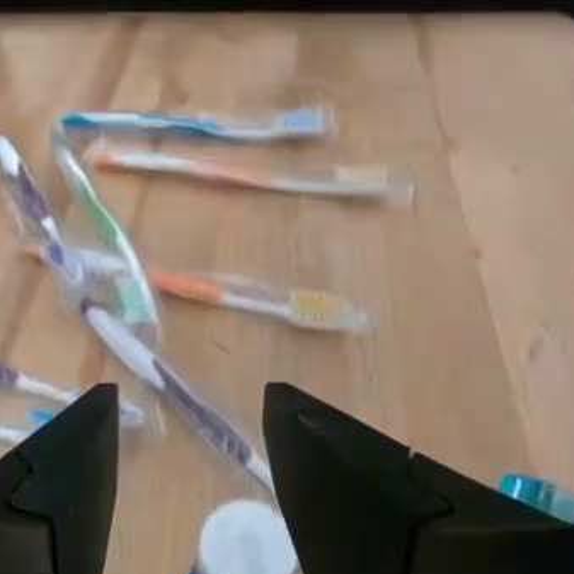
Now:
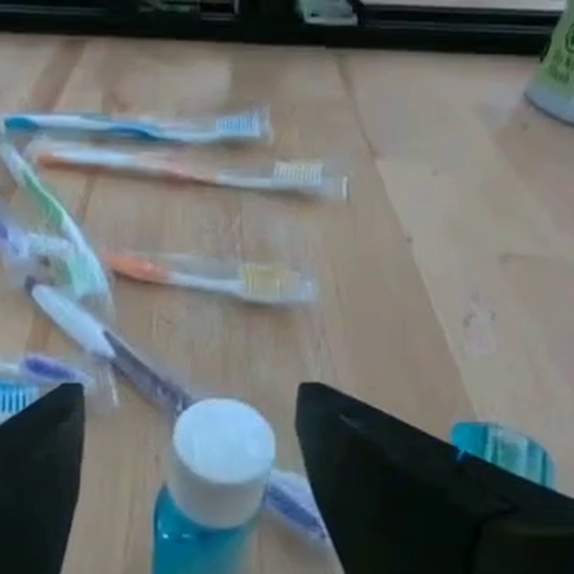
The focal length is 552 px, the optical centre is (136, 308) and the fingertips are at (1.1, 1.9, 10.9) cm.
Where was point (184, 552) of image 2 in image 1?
out of view
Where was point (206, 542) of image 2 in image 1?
out of view
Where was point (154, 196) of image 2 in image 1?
[209, 203]
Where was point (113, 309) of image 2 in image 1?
[163, 337]
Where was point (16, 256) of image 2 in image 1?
[71, 279]
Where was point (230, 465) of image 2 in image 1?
out of view
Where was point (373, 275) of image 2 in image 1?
[435, 295]
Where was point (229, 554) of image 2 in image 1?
out of view
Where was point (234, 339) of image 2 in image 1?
[283, 366]
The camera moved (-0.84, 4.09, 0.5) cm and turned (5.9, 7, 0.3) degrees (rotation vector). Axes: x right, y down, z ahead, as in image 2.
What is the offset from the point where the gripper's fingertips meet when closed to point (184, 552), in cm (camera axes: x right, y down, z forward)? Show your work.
Match in image 1: out of view, so can't triangulate
Depth by eye ≈ 13.2 cm
Right of the camera = (x - centre x) × depth / focal length = (184 - 136) × 13.2 / 552 = 1.1 cm
Down from the camera = (y - centre y) × depth / focal length = (552 - 308) × 13.2 / 552 = 5.8 cm
From the fingertips = (right, down, depth) - fingertips = (1.1, 5.8, 13.2) - (1.1, 1.9, 10.9) = (0.0, 3.9, 2.3) cm
If I closed now, would that point be between the fingertips? no
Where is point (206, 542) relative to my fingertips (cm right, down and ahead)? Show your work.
Match in image 1: out of view, so can't triangulate
Depth by eye ≈ 12.8 cm
Right of the camera = (x - centre x) × depth / focal length = (206 - 136) × 12.8 / 552 = 1.6 cm
Down from the camera = (y - centre y) × depth / focal length = (542 - 308) × 12.8 / 552 = 5.4 cm
From the fingertips = (right, down, depth) - fingertips = (1.6, 5.4, 12.8) - (1.1, 1.9, 10.9) = (0.5, 3.5, 1.9) cm
If I closed now, would that point be between the fingertips? no
